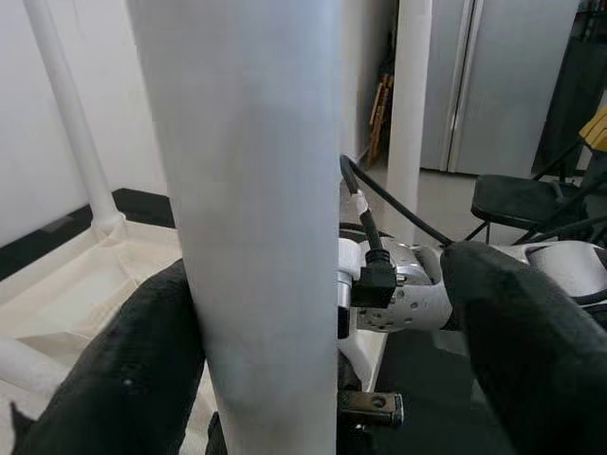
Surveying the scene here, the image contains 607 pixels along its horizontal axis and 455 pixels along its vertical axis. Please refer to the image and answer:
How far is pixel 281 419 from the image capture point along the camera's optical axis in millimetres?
82

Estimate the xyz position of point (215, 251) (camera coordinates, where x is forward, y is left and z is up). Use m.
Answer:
(0.067, 0.016, -0.004)

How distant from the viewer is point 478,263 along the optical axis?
0.271 feet

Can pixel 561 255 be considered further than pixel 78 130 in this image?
No

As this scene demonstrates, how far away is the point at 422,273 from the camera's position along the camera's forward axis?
0.854ft

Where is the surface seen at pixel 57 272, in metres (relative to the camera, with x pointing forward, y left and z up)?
(0.551, 0.364, -0.064)

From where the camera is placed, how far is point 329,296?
0.077m

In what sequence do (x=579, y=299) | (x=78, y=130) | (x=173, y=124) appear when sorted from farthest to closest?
(x=78, y=130)
(x=579, y=299)
(x=173, y=124)

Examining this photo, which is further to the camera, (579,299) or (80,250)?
(80,250)

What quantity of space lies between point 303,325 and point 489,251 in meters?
0.046

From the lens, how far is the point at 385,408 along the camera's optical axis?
0.549 feet

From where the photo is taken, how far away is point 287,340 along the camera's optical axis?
0.074 m

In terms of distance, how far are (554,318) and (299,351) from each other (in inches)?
1.77

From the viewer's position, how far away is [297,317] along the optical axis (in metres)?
0.073

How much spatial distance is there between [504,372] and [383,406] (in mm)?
111

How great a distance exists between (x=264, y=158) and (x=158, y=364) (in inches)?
1.50

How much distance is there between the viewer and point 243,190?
0.061 metres

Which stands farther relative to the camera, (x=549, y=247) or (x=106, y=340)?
(x=549, y=247)

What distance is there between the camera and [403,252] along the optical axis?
0.278 metres

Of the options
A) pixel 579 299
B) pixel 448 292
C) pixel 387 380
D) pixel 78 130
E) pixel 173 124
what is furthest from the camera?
pixel 78 130

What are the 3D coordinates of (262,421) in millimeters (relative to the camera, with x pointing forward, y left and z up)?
(83, 10, -42)
